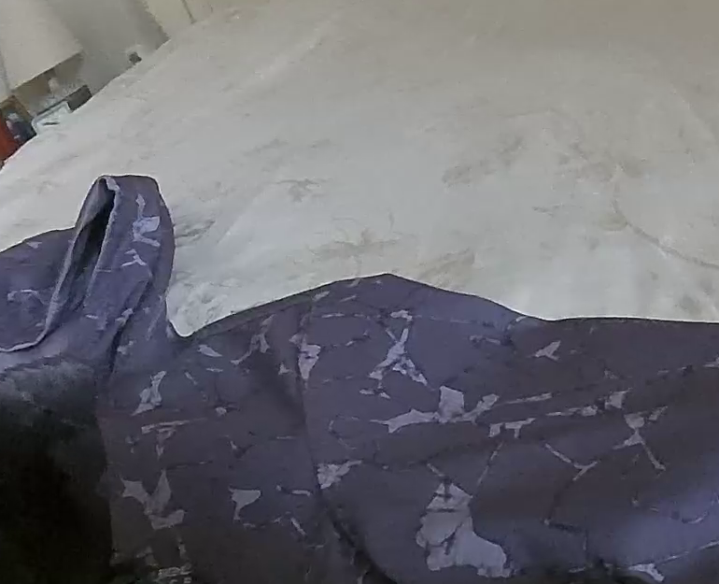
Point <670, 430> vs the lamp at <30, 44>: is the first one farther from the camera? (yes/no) no
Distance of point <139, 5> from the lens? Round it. 1.47 metres
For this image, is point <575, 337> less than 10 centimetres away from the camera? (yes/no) no
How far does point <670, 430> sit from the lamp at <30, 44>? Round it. 1.66 metres
